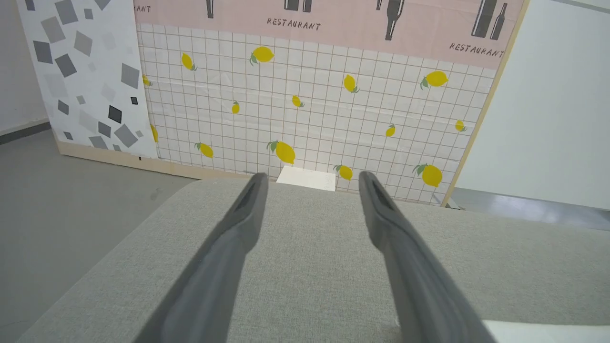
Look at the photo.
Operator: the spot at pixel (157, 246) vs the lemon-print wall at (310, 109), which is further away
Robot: lemon-print wall at (310, 109)
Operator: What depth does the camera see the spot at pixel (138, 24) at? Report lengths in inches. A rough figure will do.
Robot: 32
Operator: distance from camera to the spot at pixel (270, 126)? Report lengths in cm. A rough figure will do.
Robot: 93
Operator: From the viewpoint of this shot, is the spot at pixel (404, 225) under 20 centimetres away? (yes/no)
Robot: Yes
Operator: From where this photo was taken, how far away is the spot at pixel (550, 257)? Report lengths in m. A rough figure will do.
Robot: 0.33
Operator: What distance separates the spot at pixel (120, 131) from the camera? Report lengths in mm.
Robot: 1035
